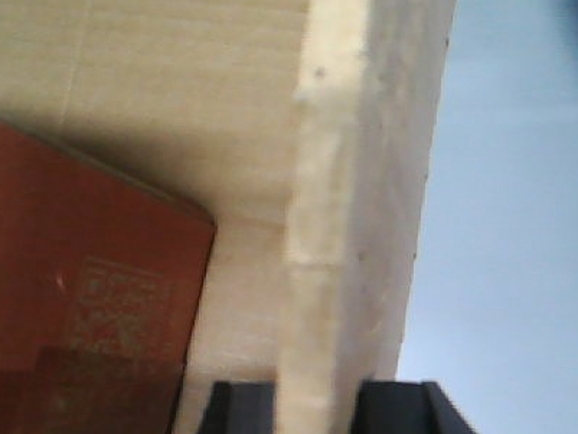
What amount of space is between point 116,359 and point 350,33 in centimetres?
14.3

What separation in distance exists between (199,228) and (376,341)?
0.451 feet

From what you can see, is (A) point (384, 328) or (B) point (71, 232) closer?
(A) point (384, 328)

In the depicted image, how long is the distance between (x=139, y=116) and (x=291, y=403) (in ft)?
0.720

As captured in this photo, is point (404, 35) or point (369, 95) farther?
point (404, 35)

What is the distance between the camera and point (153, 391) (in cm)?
22.6

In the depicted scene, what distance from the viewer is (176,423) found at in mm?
243

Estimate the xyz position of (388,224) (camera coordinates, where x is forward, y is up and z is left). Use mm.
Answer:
(114, -1, -16)

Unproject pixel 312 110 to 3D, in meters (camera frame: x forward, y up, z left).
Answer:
(0.075, 0.011, -0.002)

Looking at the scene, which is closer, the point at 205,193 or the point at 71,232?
the point at 71,232

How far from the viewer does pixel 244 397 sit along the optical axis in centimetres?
9.8

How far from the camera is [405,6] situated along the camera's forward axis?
105 mm

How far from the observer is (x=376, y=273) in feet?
0.345

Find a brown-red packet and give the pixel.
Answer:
[23, 335]

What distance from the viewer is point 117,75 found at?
0.287m

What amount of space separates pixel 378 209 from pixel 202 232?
6.09 inches

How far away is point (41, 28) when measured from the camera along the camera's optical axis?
298 millimetres

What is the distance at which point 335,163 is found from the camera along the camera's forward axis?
0.248 feet
